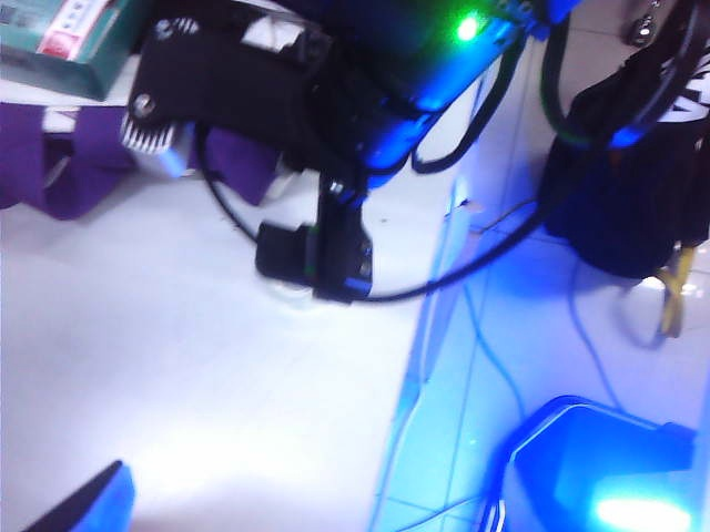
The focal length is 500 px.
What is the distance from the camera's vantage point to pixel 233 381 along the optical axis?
0.34 meters

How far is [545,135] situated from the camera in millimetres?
1231

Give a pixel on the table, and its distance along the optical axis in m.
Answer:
[168, 378], 0.341 m

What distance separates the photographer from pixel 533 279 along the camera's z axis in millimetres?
1117

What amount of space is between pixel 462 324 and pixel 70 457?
0.86m

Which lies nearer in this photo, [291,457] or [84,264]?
[291,457]

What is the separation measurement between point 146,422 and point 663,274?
3.450 ft

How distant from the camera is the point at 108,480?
0.09 m

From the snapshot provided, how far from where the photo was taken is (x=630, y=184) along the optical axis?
35.54 inches

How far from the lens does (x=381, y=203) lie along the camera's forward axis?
14.69 inches

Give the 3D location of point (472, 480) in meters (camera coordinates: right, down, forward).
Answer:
(0.213, 0.422, 1.001)

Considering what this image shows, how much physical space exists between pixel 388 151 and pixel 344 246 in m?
0.05

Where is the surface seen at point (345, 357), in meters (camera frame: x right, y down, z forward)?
(-0.013, 0.061, 0.339)

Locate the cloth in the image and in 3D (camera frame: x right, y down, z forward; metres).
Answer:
(56, 166), at (-0.216, -0.071, 0.354)

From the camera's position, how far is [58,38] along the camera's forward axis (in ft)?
1.02

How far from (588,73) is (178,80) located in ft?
4.27

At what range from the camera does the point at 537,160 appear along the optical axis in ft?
3.98

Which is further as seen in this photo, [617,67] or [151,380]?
[617,67]

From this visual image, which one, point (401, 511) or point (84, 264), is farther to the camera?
point (401, 511)
